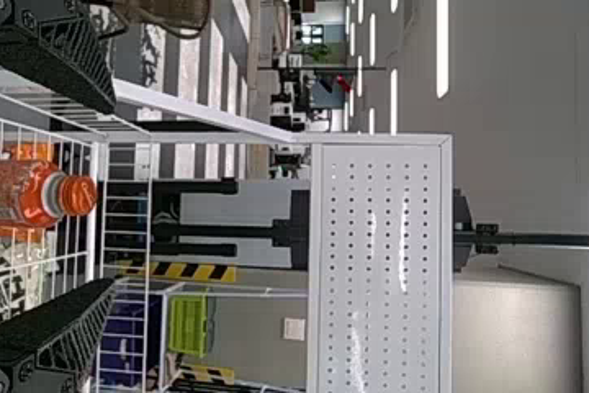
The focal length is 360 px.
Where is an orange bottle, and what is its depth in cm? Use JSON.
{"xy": [13, 192], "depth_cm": 31.2}
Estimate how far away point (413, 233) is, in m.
0.497
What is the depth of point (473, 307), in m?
1.962
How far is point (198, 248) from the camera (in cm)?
174.3
